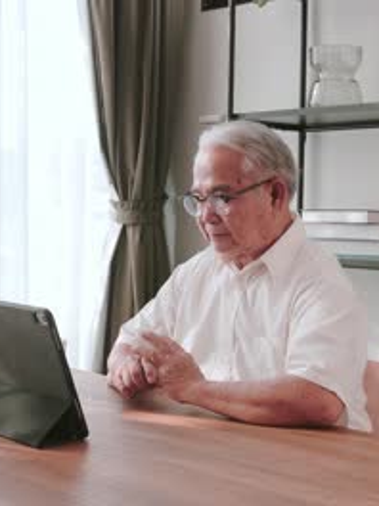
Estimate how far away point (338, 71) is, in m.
3.080
